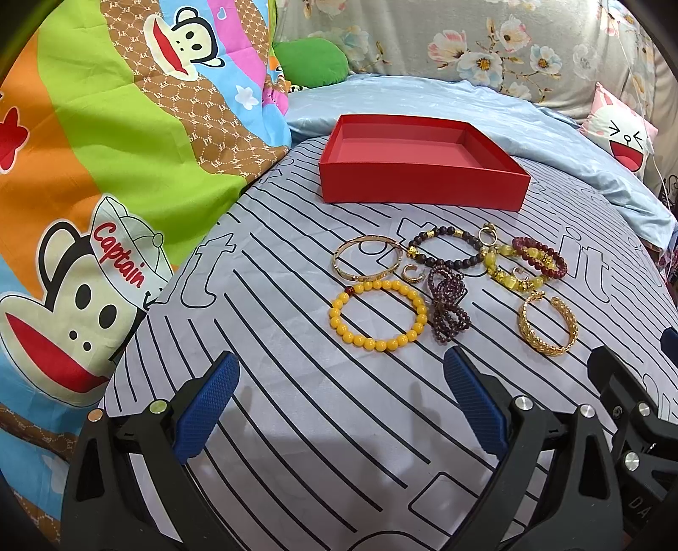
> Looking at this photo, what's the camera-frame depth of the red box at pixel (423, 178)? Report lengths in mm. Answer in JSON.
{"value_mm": 246}
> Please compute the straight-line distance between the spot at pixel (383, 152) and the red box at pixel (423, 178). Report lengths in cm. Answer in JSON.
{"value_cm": 16.6}
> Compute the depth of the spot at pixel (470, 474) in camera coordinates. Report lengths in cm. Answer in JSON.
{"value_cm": 9.9}
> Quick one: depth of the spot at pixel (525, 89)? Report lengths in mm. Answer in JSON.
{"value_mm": 744}
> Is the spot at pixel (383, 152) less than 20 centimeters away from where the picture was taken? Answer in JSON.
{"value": false}
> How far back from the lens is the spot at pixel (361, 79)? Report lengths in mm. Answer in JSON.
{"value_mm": 847}
